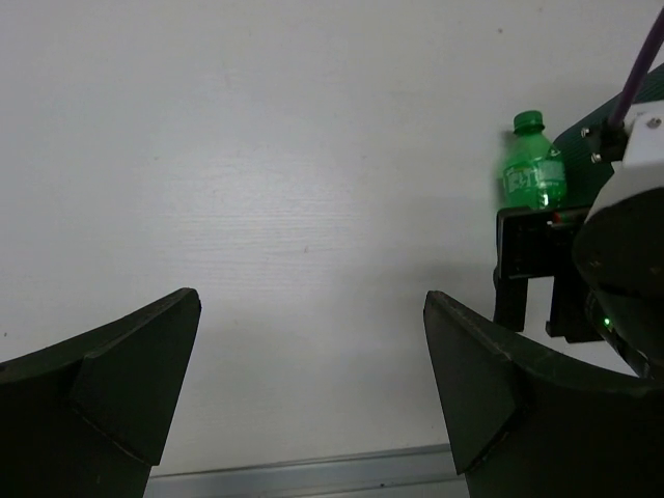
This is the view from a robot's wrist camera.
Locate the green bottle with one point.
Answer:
x=534, y=171
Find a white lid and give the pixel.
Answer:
I don't see any white lid in this image.
